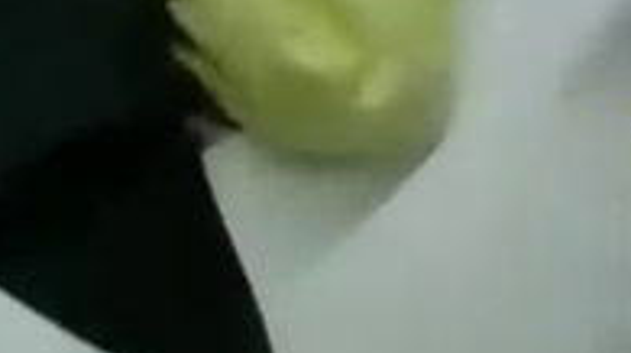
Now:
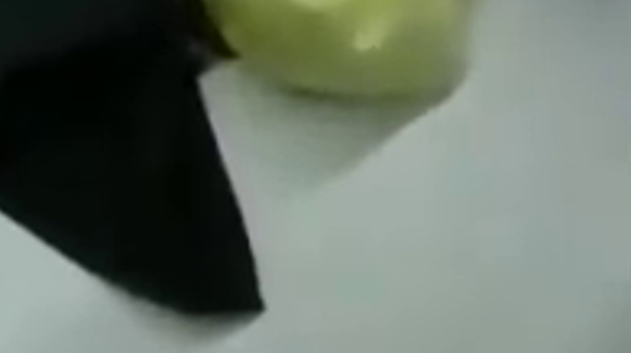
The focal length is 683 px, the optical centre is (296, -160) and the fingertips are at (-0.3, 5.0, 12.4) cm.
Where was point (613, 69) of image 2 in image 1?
[611, 106]
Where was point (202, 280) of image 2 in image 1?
out of view
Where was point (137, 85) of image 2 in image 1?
[139, 165]
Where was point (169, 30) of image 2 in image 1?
[168, 109]
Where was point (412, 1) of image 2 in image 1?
[413, 55]
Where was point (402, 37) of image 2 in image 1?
[404, 92]
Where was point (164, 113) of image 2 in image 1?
[167, 191]
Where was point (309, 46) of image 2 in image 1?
[311, 110]
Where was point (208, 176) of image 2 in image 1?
[215, 251]
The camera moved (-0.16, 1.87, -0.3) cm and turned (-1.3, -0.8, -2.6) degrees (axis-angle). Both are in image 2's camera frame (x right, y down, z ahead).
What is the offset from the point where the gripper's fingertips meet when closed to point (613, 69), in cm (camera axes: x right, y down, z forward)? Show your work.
In image 1: (611, 106)
Lens distortion: too large to triangulate
Depth ≈ 26.7 cm
Right of the camera ≈ 14.0 cm
Down from the camera ≈ 10.1 cm
Offset = (right, down, depth) − fingertips = (14.0, 10.1, 26.7) − (-0.3, 5.0, 12.4) = (14.3, 5.1, 14.3) cm
Between the fingers? no
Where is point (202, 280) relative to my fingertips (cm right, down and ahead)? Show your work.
In image 1: out of view, so can't triangulate
Depth ≈ 16.0 cm
Right of the camera ≈ -2.6 cm
Down from the camera ≈ 12.2 cm
Offset = (right, down, depth) − fingertips = (-2.6, 12.2, 16.0) − (-0.3, 5.0, 12.4) = (-2.3, 7.2, 3.6) cm
Between the fingers? no
